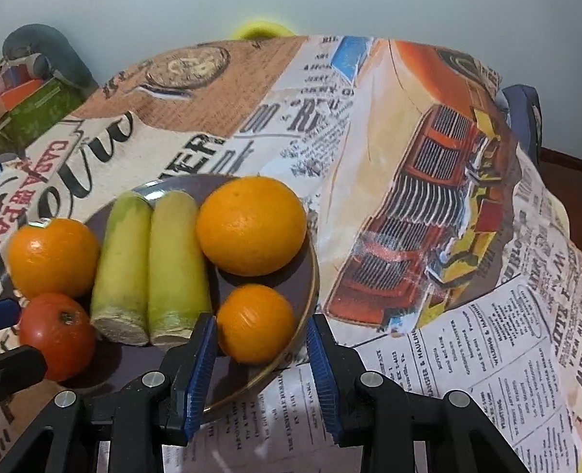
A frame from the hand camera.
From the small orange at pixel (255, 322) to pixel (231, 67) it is 396 millimeters.
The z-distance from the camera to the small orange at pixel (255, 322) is 125 millimeters.
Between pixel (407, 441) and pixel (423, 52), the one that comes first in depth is pixel (407, 441).
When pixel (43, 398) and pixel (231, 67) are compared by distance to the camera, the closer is pixel (43, 398).
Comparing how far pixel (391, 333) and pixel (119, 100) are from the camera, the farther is pixel (119, 100).
